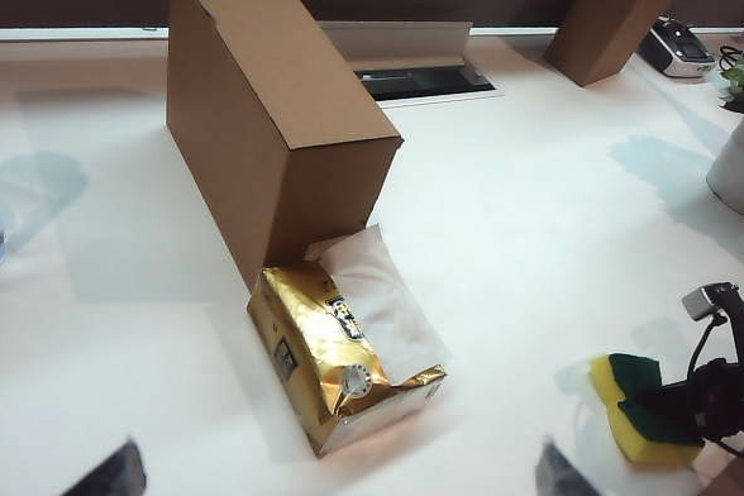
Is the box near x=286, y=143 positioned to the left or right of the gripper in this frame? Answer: left
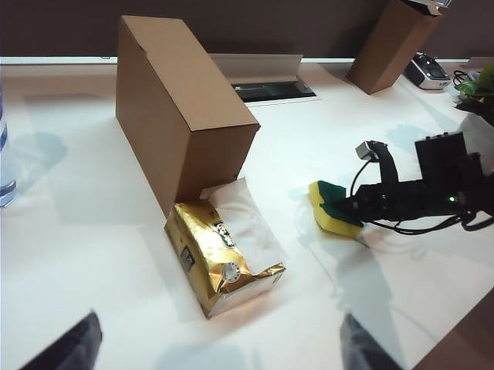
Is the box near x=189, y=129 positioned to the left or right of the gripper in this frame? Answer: left
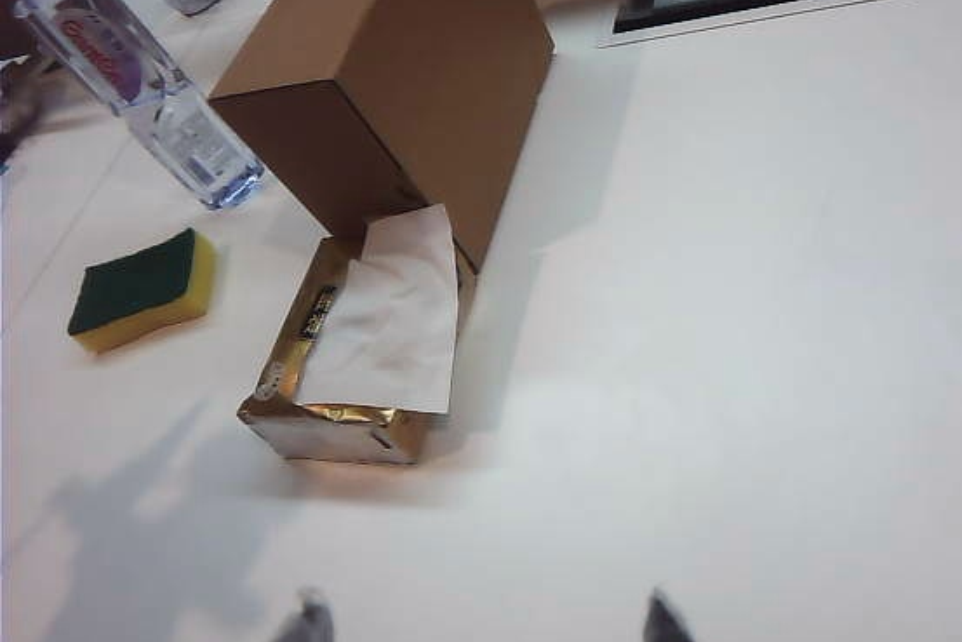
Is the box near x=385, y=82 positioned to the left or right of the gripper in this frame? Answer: left
